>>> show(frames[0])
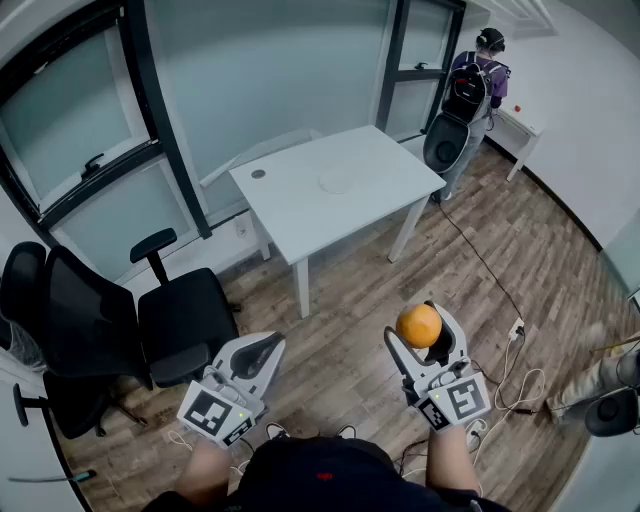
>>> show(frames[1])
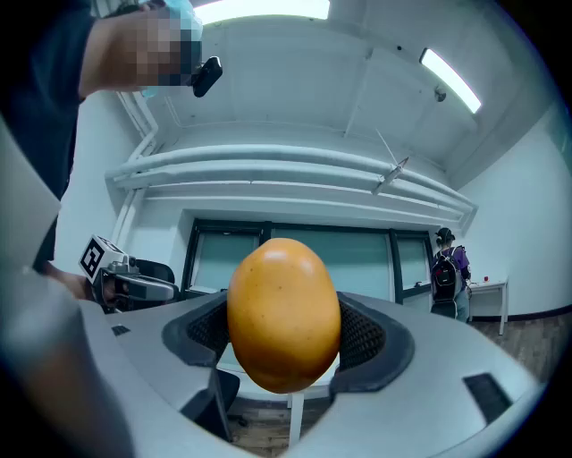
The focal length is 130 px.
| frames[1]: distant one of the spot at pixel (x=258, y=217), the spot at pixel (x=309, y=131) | The spot at pixel (x=309, y=131). |
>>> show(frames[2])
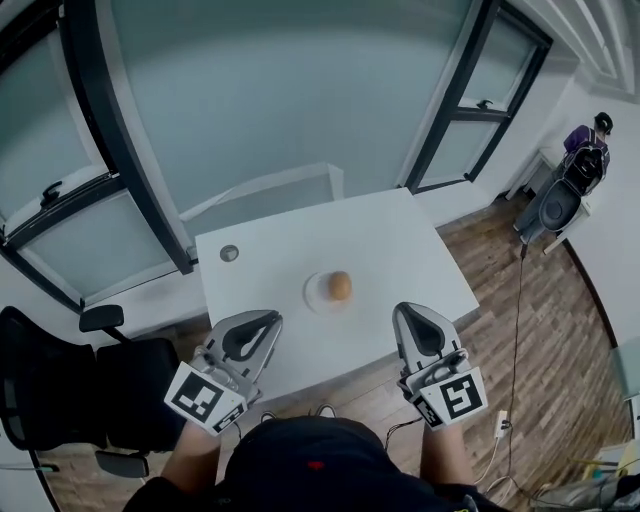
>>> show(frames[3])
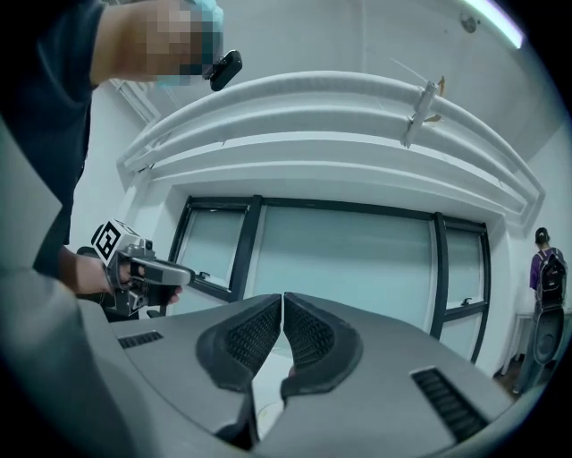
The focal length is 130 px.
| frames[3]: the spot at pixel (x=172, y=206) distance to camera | 126cm. |
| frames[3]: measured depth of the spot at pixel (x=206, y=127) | 80cm. |
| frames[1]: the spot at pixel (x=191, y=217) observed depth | 150cm. |
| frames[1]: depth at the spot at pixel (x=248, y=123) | 175cm. |
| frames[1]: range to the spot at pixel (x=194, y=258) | 145cm. |
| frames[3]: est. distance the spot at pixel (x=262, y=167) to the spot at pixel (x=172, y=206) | 114cm. |
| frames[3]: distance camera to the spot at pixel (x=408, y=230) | 95cm. |
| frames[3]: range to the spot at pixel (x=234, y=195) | 131cm. |
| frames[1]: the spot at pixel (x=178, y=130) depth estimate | 153cm. |
